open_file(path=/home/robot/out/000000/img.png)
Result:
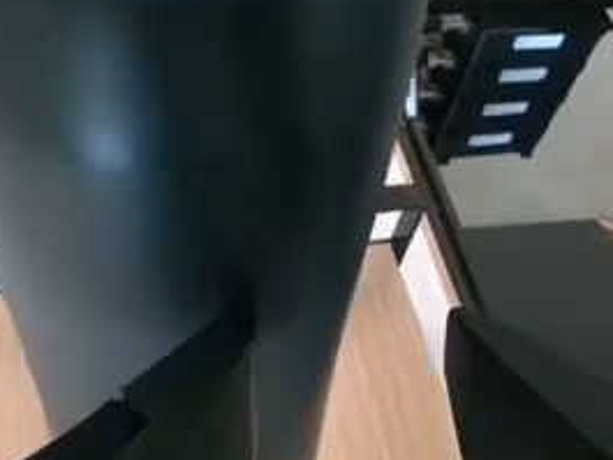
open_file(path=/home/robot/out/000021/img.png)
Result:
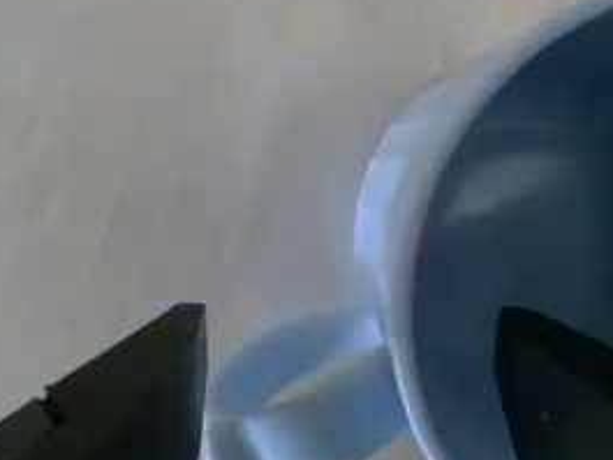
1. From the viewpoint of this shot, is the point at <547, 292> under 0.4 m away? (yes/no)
yes
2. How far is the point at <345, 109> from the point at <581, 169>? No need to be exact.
0.06 m
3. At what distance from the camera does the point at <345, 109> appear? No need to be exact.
0.18 m
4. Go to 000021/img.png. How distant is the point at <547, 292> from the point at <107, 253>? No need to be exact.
0.10 m
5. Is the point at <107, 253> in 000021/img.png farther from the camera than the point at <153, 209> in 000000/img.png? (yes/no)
yes
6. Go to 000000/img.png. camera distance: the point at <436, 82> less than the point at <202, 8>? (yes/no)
no
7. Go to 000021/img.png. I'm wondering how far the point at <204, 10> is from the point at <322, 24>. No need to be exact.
0.03 m
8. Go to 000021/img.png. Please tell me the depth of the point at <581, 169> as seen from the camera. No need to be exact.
0.17 m
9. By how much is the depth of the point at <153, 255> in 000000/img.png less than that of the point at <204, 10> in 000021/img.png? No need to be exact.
0.08 m
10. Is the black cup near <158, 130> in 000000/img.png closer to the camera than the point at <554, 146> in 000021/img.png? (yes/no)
yes
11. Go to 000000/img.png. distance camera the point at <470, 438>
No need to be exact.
0.10 m
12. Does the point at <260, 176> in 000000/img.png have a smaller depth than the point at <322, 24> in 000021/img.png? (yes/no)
yes
